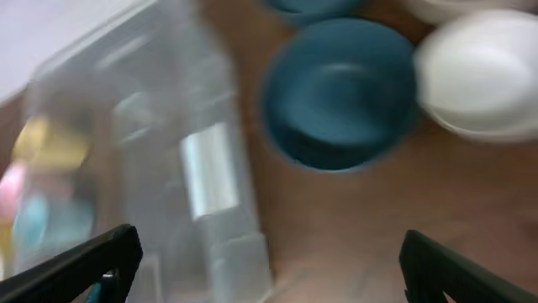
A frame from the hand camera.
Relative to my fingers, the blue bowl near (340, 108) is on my right.
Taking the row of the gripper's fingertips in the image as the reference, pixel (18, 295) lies below it.
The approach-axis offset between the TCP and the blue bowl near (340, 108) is 9.8 in.
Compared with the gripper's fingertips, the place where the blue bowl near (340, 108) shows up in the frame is higher.
